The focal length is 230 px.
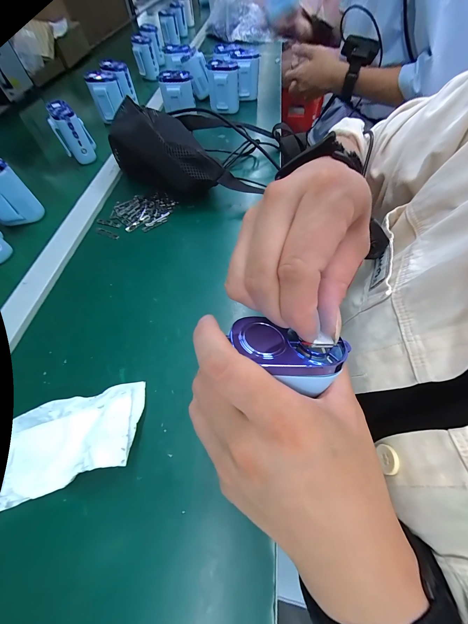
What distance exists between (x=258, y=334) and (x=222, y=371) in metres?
0.043

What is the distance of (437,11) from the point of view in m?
0.382

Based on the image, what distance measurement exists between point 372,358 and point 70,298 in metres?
0.342

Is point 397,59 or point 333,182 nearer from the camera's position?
point 333,182

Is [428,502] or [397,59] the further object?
[397,59]

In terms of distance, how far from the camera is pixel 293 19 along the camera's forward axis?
60.3 centimetres

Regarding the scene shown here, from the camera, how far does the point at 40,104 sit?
2.273 feet

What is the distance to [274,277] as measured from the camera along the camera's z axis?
112mm

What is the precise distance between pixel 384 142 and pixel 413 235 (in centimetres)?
11.9

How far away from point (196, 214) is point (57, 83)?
887 mm

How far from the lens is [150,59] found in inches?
26.92

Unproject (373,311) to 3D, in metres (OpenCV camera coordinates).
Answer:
(0.099, -0.001, 0.165)

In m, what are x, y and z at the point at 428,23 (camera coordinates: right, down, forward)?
(0.331, -0.491, 0.398)

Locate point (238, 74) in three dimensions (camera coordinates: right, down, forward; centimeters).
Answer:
(1.0, -52.0, 51.3)

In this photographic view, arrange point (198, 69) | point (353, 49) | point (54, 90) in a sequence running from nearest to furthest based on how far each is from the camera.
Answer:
point (353, 49) < point (198, 69) < point (54, 90)

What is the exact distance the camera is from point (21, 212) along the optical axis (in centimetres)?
36.1

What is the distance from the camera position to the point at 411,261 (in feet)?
0.531

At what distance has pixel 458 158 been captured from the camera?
162 mm

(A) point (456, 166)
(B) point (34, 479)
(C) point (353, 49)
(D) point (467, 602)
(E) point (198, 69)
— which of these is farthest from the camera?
(E) point (198, 69)

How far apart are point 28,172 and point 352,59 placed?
0.870 meters

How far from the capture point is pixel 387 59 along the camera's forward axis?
49.5cm

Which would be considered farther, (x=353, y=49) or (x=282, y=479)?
(x=353, y=49)
